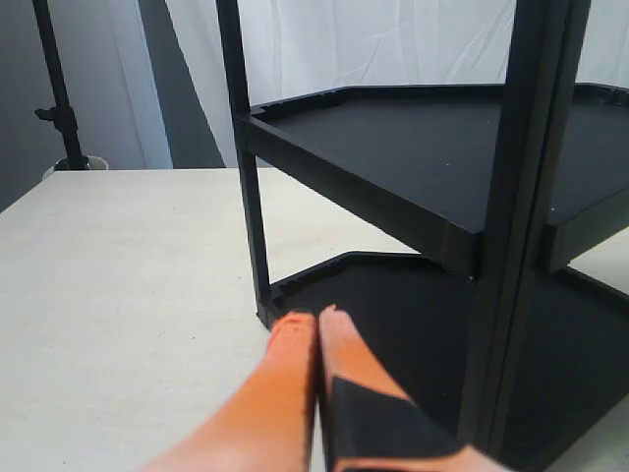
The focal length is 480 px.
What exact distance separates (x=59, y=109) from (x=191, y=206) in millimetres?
370

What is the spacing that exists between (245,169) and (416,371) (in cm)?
20.0

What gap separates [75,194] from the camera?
27.66 inches

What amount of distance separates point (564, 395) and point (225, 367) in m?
0.252

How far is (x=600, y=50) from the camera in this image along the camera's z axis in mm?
784

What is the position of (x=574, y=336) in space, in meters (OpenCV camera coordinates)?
(0.211, 0.099, 0.393)

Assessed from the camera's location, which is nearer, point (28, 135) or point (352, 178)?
point (352, 178)

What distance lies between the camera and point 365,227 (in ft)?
1.949

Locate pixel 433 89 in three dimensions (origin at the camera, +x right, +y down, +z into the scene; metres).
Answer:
(0.103, -0.106, 0.414)

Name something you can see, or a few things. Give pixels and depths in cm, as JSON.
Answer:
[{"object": "dark stand", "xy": [59, 98], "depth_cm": 83.7}, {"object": "black rack", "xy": [413, 177], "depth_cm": 24.6}]

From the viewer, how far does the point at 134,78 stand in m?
1.053

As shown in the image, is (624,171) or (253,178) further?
(253,178)

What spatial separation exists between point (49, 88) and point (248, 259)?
785 mm

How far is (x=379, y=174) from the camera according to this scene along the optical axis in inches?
9.80

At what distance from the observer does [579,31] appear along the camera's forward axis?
161 millimetres

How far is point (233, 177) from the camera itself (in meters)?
0.742

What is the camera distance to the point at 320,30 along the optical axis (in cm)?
86.1

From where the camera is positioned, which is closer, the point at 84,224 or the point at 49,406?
the point at 49,406
